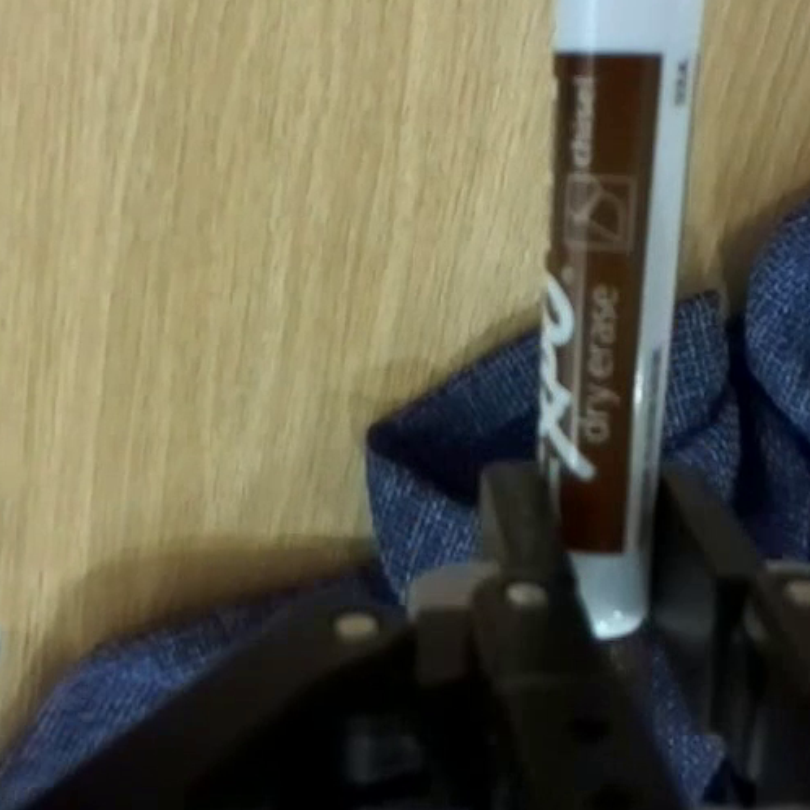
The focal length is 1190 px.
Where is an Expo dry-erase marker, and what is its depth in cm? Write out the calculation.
Location: (618, 197)
Edges: (546, 272), (678, 279)
Size in the image = sqrt((678 - 546)**2 + (279 - 272)**2) = 132 px
Real size ~ 1.6 cm
Depth = focal length * real size / size in the image = 1190 * 1.6 / 132 = 14.4 cm
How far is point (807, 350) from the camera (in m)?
0.349
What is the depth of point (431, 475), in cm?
36.9
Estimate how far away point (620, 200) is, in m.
0.138
